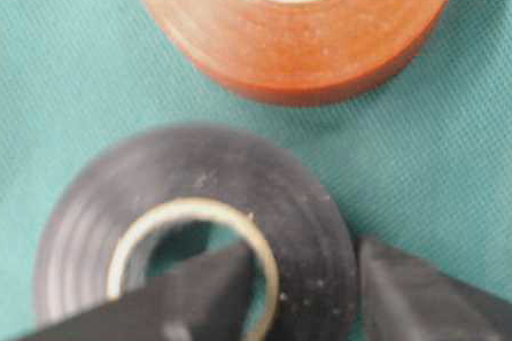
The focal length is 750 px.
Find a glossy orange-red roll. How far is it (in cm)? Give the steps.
Location: (324, 43)
Endpoints: (161, 25), (433, 25)
Size in the image = 433 - 161 = 272 px
Real size: about 5.8 cm
Depth = focal length * real size / size in the image = 750 * 5.8 / 272 = 16.0 cm
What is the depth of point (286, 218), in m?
0.158
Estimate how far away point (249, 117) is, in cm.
17.7
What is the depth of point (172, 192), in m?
0.158
